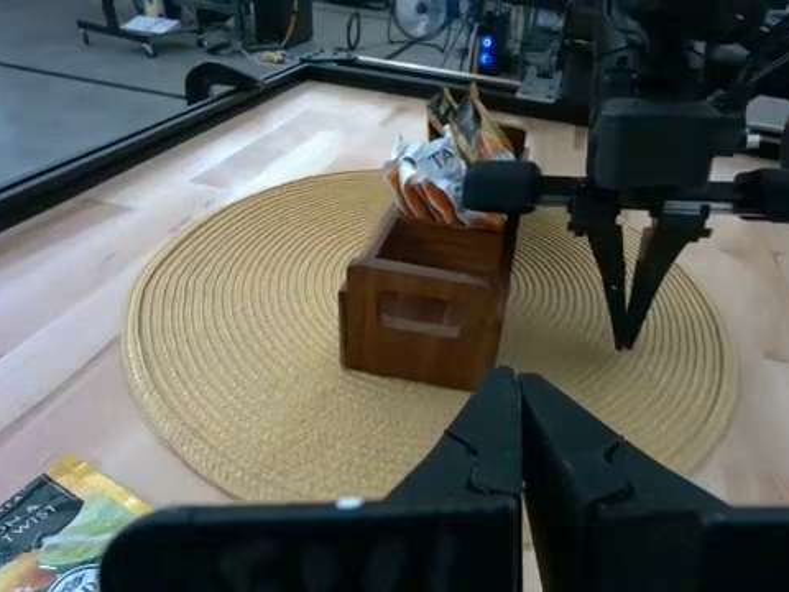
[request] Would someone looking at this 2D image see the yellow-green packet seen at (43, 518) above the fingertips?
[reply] no
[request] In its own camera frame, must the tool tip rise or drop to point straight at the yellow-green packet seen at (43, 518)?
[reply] down
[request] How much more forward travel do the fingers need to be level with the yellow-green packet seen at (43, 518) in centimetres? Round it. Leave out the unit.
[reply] 6
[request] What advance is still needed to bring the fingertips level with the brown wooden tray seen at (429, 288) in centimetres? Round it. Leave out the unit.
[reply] 14
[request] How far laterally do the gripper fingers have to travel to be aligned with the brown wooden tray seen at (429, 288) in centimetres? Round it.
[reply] 3 to the left
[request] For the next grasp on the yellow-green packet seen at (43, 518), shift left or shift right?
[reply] left
